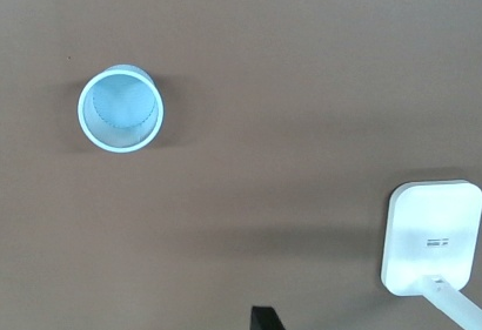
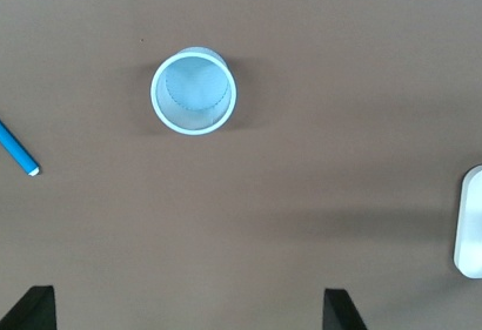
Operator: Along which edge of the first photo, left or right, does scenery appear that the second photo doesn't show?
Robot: right
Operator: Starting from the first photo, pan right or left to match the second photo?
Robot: left
